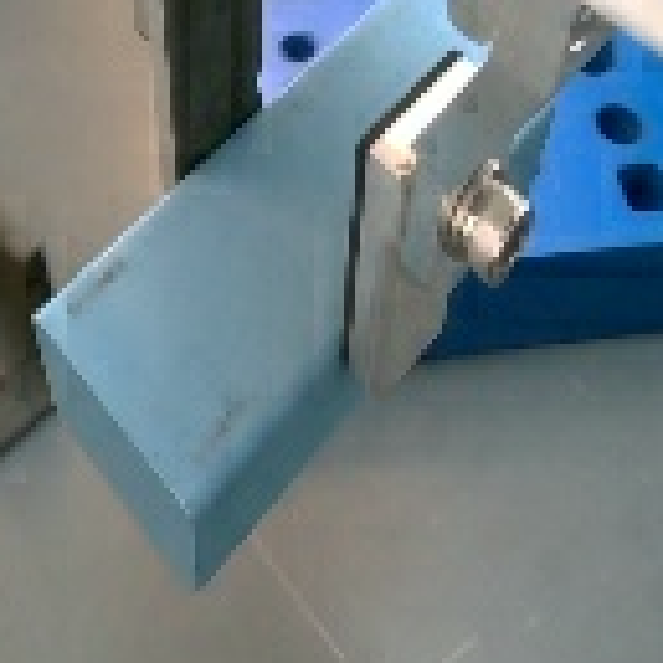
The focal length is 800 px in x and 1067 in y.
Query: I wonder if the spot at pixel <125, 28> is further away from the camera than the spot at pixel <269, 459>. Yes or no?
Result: Yes
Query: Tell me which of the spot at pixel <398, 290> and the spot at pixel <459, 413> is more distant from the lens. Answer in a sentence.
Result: Of the spot at pixel <398, 290> and the spot at pixel <459, 413>, the one farther from the camera is the spot at pixel <459, 413>.
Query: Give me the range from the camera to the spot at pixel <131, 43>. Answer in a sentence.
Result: The distance between the lens and the spot at pixel <131, 43> is 50.3 cm.
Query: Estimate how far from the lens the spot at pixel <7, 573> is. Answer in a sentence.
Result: The z-distance from the camera to the spot at pixel <7, 573> is 32.6 cm.
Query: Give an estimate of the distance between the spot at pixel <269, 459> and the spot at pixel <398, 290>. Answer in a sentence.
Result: In the real scene, the spot at pixel <269, 459> and the spot at pixel <398, 290> are separated by 3.0 cm, point to point.
